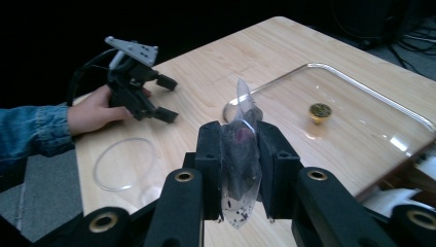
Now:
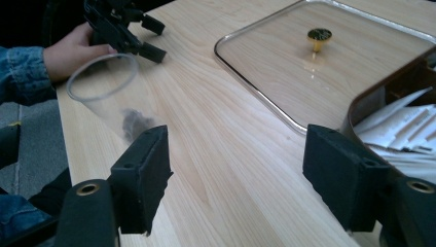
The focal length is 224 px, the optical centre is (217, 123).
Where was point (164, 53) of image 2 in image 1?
[176, 114]
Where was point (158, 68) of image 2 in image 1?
[170, 128]
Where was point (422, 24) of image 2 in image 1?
[414, 101]
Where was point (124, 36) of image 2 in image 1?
[142, 104]
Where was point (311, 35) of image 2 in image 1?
[312, 110]
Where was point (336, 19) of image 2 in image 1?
[336, 87]
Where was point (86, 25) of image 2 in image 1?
[107, 87]
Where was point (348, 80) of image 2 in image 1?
[345, 158]
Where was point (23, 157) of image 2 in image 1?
[29, 179]
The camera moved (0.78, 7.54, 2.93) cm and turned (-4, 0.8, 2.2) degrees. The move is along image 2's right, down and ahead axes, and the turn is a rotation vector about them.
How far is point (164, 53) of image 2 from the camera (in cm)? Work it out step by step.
Same point in image 1: (176, 114)
Lens distortion: small
Corrected for the turn = (176, 114) rotated by (4, -0.8, -2.2) degrees = (172, 100)
Shift in y = 100 - 53 = 47 px
Pixels from centre = 100 - 123 = -23 px
Depth = (focal length * move down - pixels from centre * move ahead) / shift = (224 * 7.54 - (-23) * 2.93) / 47 = (1688.96 - (-67.39)) / 47 = 1756.35 / 47 = 37.4 cm
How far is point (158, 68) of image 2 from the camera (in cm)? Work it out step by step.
Same point in image 1: (170, 128)
Lens distortion: small
Corrected for the turn = (170, 128) rotated by (4, -0.8, -2.2) degrees = (167, 114)
Shift in y = 114 - 68 = 46 px
Pixels from centre = 114 - 123 = -9 px
Depth = (focal length * move down - pixels from centre * move ahead) / shift = (224 * 7.54 - (-9) * 2.93) / 46 = (1688.96 - (-26.37)) / 46 = 1715.33 / 46 = 37.3 cm
